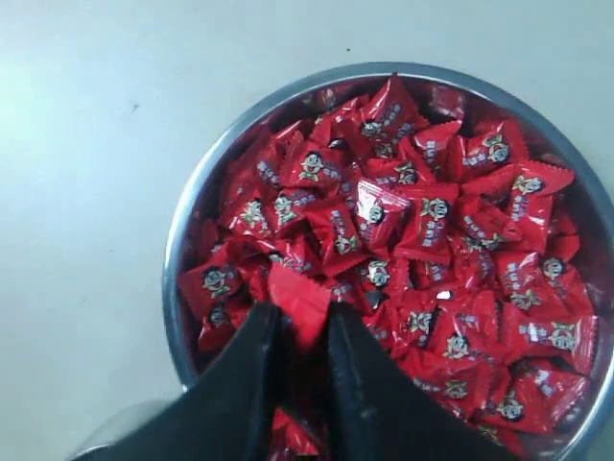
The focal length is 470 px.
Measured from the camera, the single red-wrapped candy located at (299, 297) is 11.1 cm away.
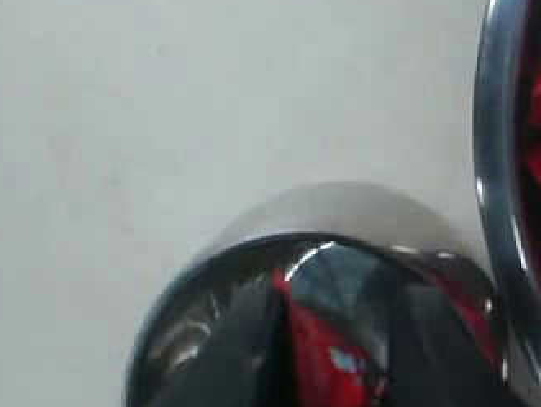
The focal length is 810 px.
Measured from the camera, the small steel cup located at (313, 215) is 22.0 cm away.
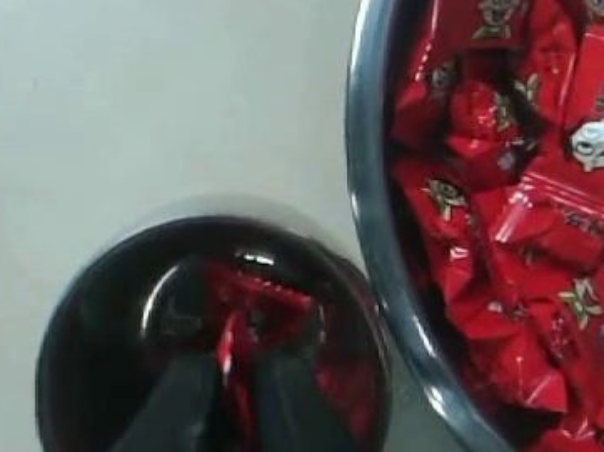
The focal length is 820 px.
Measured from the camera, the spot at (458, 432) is 19.5 cm away.
